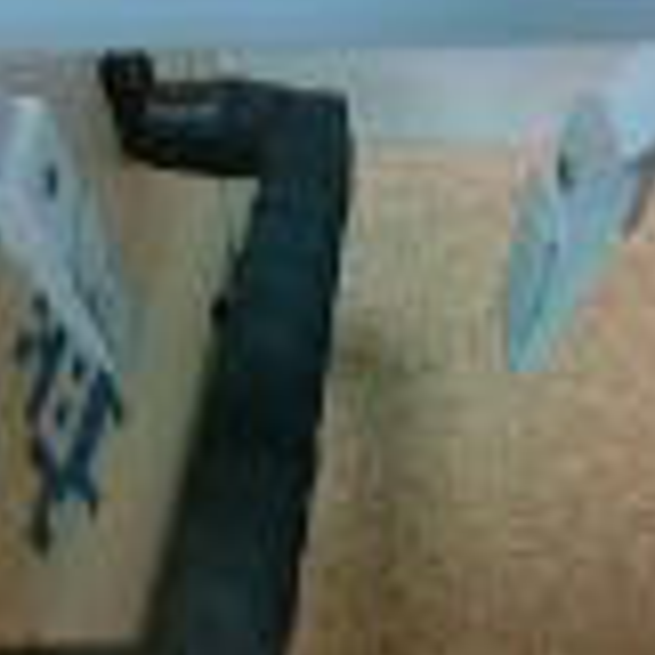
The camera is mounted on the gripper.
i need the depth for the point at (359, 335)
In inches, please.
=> 16.1 in
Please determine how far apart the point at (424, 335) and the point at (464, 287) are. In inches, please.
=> 1.4 in
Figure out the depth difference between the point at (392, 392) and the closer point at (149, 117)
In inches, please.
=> 4.2 in
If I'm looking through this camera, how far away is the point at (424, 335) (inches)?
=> 16.0 in
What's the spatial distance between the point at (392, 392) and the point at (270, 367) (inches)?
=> 7.2 in
